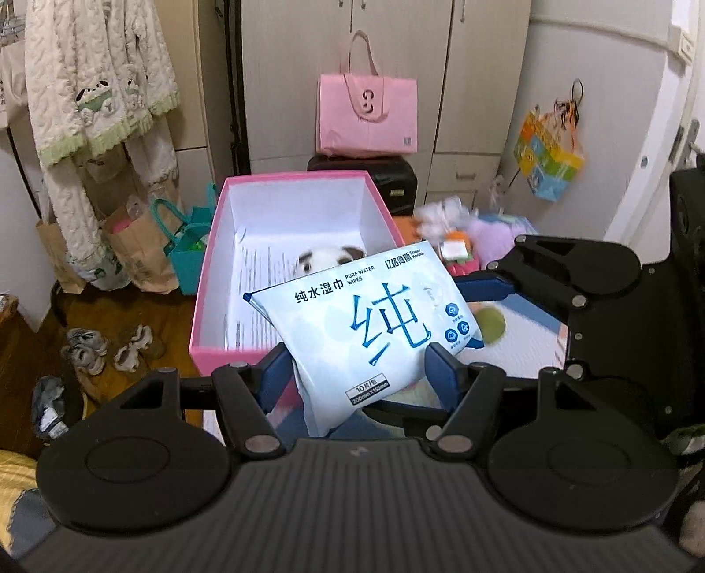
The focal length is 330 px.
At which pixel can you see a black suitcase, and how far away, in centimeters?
(396, 182), 103.2 centimeters

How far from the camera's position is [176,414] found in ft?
0.211

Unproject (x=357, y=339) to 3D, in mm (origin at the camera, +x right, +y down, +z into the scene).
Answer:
(1, 33, 160)

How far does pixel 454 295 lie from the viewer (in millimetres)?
188

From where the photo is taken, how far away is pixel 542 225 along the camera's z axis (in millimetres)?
1106

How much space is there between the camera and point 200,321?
0.852 ft

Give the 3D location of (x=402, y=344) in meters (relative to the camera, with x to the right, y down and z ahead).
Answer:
(0.024, 0.037, 0.166)

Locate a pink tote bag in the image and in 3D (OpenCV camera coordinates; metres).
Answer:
(368, 115), at (0.039, -0.498, 0.965)

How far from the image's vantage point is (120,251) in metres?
0.907

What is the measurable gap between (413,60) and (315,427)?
3.846ft

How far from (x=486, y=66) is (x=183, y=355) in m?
1.572

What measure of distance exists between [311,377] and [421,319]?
69 mm

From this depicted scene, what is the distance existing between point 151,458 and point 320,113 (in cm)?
104.3

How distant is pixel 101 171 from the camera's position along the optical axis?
3.245 feet

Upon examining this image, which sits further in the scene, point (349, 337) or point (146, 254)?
point (146, 254)

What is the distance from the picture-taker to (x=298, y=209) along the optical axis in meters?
0.484

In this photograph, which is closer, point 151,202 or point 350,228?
point 350,228

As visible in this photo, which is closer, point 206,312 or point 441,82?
point 206,312

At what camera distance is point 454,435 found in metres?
0.062
